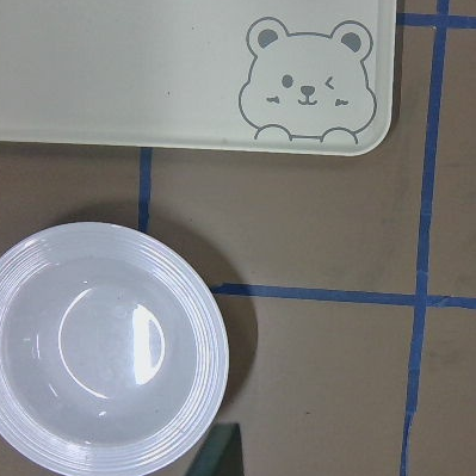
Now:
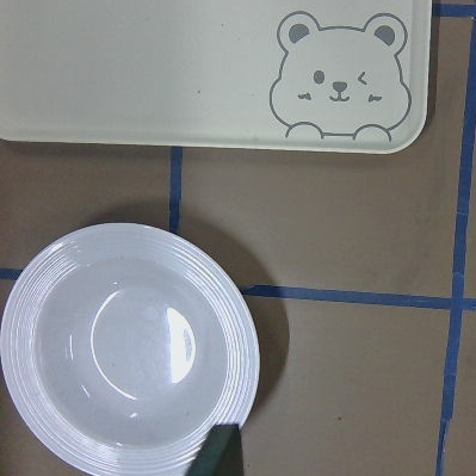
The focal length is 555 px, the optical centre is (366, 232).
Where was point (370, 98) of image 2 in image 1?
[337, 102]
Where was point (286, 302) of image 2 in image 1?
[256, 300]
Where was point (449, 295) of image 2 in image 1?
[413, 292]
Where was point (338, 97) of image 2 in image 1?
[306, 100]
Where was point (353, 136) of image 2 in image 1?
[321, 139]
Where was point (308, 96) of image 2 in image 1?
[277, 99]
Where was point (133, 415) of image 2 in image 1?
[102, 413]
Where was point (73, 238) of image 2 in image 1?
[42, 236]
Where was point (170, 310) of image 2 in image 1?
[139, 309]
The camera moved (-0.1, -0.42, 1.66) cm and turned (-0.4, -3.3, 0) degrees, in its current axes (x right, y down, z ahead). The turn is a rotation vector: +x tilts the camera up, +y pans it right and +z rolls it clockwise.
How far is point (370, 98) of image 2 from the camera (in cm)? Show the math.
Match in image 1: (337, 102)
Lens distortion: small
Without the rotation = (337, 102) rotated by (0.4, 3.3, 0) degrees = (369, 98)
Shift in x = 369 - 370 = -1 px, too small to triangulate
Estimated depth: about 45.0 cm
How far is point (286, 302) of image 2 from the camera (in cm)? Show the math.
Match in image 1: (256, 300)
Lens distortion: small
Without the rotation = (256, 300) rotated by (0.4, 3.3, 0) degrees = (289, 295)
Shift in y = 295 - 302 = -7 px, too small to triangulate
Estimated depth: about 47.7 cm
